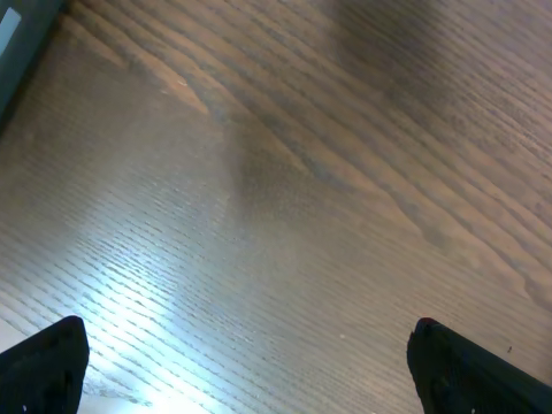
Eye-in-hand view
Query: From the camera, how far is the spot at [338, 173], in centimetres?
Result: 24.7 cm
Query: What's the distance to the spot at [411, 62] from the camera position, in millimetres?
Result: 250 mm
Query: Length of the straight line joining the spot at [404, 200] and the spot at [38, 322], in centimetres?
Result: 25.2 cm
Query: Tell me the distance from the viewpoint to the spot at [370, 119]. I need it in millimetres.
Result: 248 mm
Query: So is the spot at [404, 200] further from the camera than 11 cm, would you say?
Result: yes
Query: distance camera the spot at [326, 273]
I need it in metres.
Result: 0.250 m
